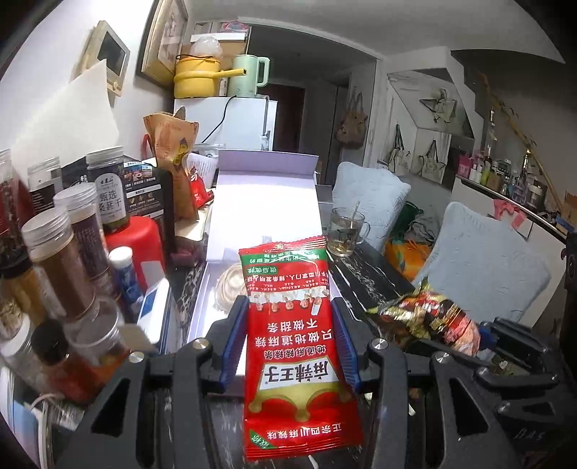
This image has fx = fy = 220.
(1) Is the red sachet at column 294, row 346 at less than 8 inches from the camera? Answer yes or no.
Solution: yes
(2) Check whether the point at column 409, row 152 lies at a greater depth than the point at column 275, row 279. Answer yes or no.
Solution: yes
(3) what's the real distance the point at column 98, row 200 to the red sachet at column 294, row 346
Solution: 11.6 inches
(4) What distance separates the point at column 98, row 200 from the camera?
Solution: 8.2 inches
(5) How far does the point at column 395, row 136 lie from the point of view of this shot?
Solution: 72.1 inches
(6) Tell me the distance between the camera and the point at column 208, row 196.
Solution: 19.6 inches
